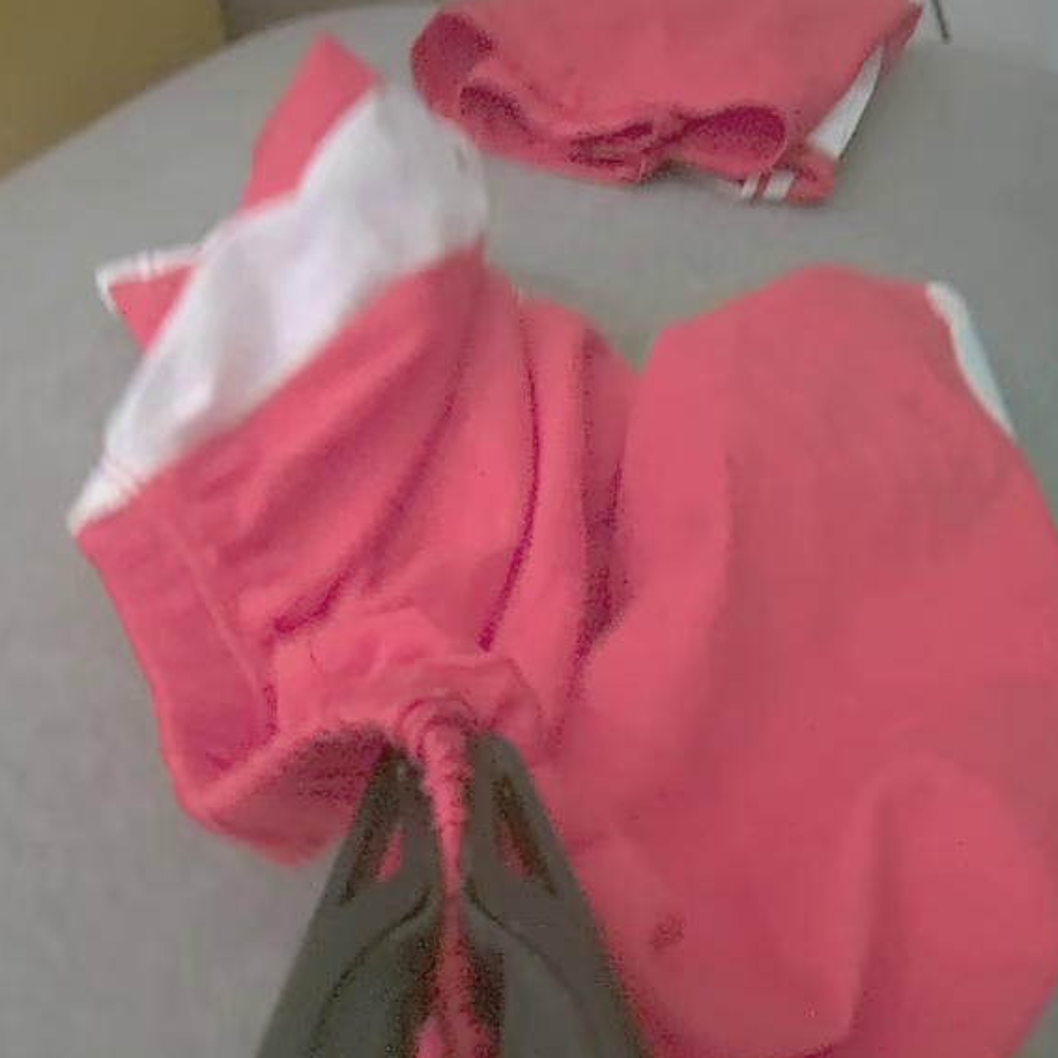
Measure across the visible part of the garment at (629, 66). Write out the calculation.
True size: about 18.4 cm
Edges: (415, 41), (872, 96)
Size in the image = sqrt((872 - 415)^2 + (96 - 41)^2) = 460 px
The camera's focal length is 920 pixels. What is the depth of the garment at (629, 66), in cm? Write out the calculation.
Depth = focal length * true size / size in the image = 920 * 18.4 / 460 = 36.8 cm
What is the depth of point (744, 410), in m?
0.191
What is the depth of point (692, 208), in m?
0.335
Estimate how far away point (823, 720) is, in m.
0.153
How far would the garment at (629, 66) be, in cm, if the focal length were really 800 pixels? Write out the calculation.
Depth = focal length * true size / size in the image = 800 * 18.4 / 460 = 32.0 cm
